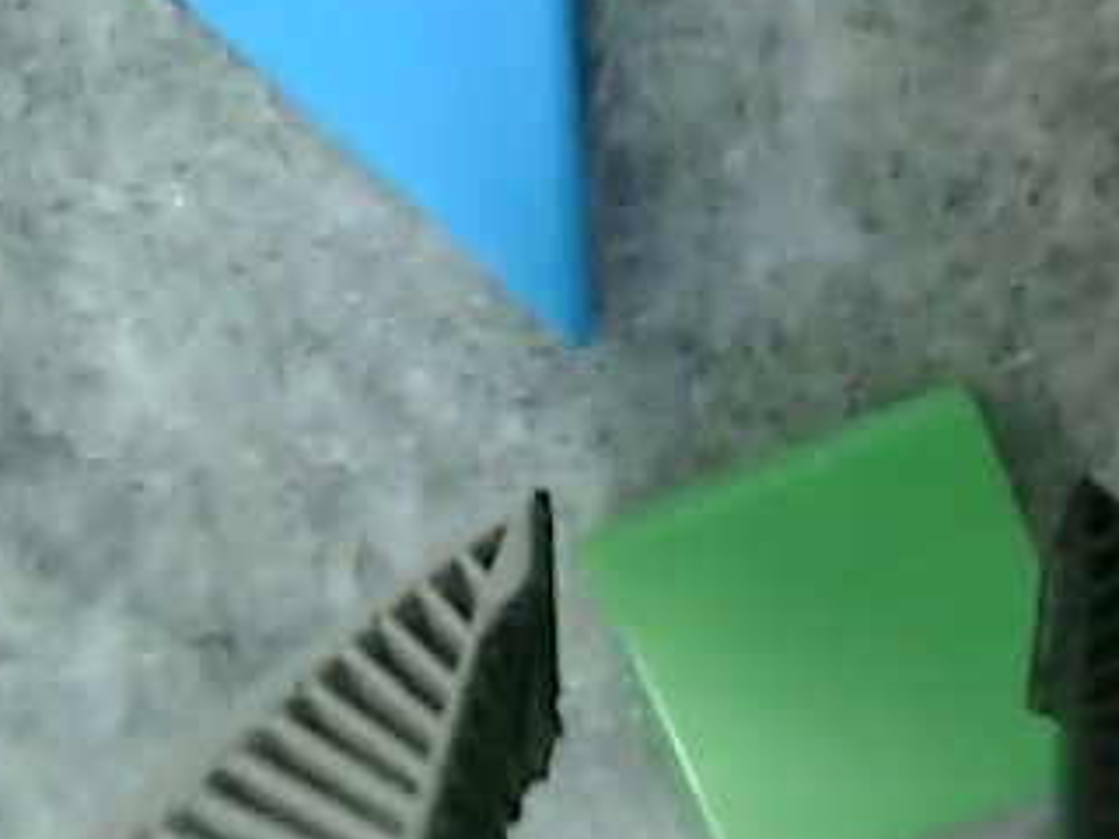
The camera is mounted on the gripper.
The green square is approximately 3.1 cm in width.
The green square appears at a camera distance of 12.3 cm.
